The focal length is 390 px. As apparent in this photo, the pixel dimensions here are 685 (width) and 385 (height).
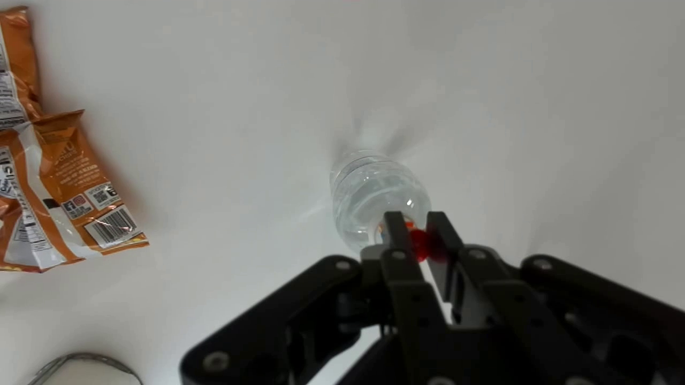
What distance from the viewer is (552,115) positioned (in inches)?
15.44

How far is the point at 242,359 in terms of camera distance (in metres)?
0.084

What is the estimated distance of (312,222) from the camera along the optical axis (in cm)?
40.5

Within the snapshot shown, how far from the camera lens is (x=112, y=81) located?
0.366 meters

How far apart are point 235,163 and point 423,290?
1.048ft

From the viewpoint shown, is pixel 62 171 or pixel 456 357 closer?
pixel 456 357

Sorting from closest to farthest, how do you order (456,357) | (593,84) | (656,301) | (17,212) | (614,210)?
(456,357)
(656,301)
(17,212)
(593,84)
(614,210)

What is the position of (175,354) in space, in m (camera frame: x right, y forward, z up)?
(-0.185, 0.430, -0.175)

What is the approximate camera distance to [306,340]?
0.334ft

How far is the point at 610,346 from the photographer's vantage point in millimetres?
102

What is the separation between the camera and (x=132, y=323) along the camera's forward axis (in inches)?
16.51

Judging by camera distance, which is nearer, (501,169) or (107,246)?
(107,246)

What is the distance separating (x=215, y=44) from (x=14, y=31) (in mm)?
167

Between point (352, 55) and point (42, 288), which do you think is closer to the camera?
point (352, 55)

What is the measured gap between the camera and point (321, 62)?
37.2cm

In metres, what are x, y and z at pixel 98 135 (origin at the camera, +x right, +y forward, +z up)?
(-0.236, 0.375, 0.058)

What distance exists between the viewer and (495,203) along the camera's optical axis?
409 millimetres

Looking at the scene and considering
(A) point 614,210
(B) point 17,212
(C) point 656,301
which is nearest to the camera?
(C) point 656,301

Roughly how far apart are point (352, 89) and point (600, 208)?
29.0cm

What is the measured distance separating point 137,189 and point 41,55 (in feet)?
0.473

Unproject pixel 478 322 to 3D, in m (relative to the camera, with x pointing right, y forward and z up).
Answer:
(0.036, 0.107, -0.035)

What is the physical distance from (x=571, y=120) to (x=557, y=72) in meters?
0.049

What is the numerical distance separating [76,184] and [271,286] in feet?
0.674
